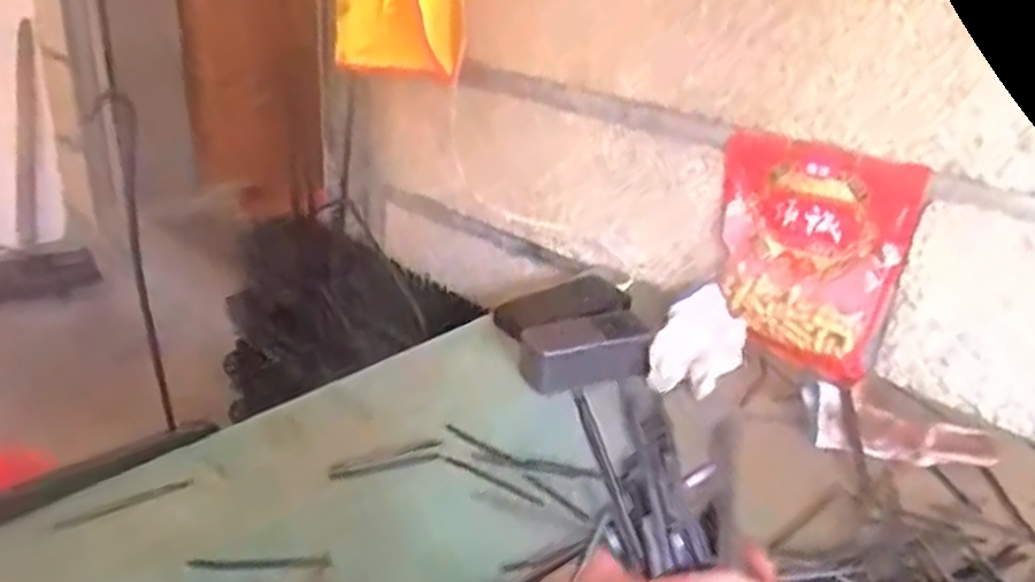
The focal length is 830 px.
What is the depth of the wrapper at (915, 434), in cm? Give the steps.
Endpoints: (816, 409), (994, 442)
Physical span: about 16.9 cm
Span in the image = sqrt((994 - 816)^2 + (442 - 409)^2) = 181 px
Depth = focal length * physical span / span in the image = 830 * 16.9 / 181 = 77.5 cm
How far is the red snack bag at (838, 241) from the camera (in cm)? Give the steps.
Endpoints: (833, 146), (786, 357)
Physical span: about 23.3 cm
Span in the image = sqrt((833 - 786)^2 + (357 - 146)^2) = 216 px
Depth = focal length * physical span / span in the image = 830 * 23.3 / 216 = 89.5 cm
